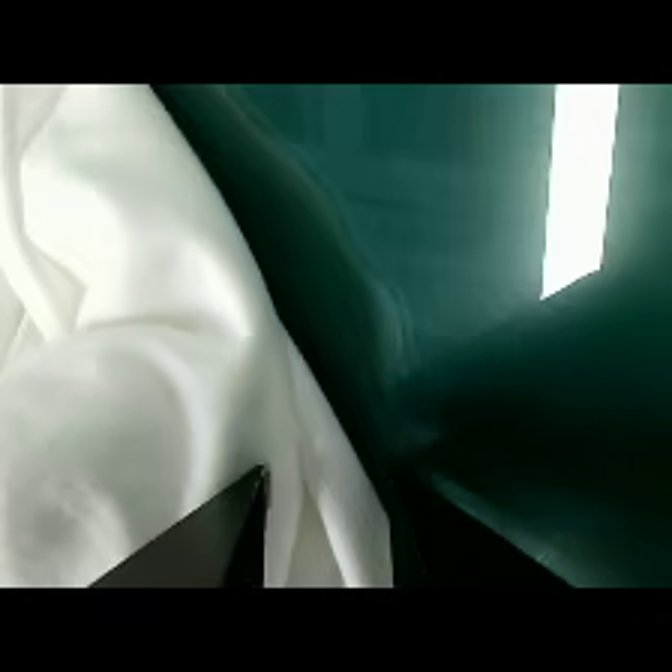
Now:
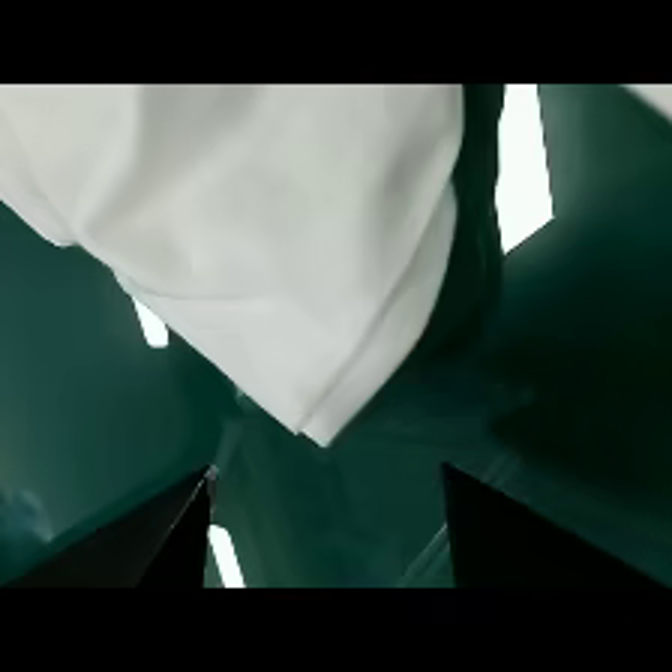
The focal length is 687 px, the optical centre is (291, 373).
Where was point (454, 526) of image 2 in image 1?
on the gripper
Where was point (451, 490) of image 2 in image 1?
on the gripper
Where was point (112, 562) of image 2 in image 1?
on the gripper
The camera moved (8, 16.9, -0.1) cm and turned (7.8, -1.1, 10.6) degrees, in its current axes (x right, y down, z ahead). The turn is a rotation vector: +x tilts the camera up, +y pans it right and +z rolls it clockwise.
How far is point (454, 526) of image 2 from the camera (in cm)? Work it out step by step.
Same point in image 1: it moves with the camera, so can't triangulate
Estimated depth ≈ 18.0 cm
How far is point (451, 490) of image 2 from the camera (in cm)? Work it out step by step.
Same point in image 1: it moves with the camera, so can't triangulate
Estimated depth ≈ 18.0 cm
